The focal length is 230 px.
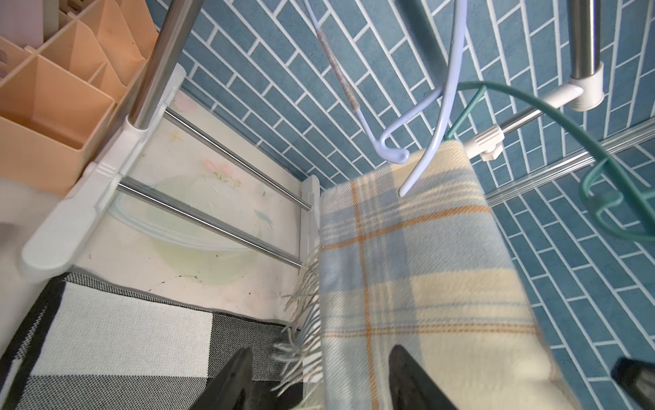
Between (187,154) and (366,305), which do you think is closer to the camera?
(366,305)

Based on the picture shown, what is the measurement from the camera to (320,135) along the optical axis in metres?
0.588

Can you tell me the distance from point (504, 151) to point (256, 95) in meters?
0.670

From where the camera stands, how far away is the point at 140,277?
0.292 meters

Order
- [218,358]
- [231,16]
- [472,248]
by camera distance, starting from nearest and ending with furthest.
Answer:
[472,248]
[218,358]
[231,16]

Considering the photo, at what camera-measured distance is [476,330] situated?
178 mm

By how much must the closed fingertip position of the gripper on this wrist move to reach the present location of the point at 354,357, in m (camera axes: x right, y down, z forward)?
(0.033, 0.075, 0.128)

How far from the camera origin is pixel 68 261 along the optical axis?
0.223m

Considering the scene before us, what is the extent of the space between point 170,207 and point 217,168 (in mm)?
136

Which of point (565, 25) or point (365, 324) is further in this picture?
point (565, 25)

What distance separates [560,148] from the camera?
2.094ft

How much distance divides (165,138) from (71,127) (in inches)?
4.65

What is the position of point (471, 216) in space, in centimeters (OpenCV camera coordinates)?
(14.1, -0.3, 21.3)

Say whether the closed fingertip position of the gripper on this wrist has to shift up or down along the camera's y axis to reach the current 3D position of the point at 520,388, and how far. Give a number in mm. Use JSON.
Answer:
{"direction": "down", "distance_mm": 57}

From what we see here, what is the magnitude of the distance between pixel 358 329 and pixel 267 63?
465 mm

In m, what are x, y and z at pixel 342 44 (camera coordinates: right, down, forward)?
(0.042, -0.308, 0.430)

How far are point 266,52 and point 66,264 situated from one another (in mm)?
420

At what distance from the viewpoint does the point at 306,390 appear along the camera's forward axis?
0.396m

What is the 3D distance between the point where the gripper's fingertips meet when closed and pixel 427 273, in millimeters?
155

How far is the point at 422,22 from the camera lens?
41.6cm

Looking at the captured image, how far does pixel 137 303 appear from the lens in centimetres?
27.4

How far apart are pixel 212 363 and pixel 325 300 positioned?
18.2 centimetres

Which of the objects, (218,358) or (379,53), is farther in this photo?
(379,53)

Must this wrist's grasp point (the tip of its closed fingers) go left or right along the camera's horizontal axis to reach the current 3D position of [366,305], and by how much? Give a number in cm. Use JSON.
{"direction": "right", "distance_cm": 4.8}

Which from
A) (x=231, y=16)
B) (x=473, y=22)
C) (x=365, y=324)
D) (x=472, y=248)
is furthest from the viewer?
(x=473, y=22)

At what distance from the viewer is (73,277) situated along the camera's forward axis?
241 millimetres

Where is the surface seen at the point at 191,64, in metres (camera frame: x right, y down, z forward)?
(-0.243, -0.276, 0.435)
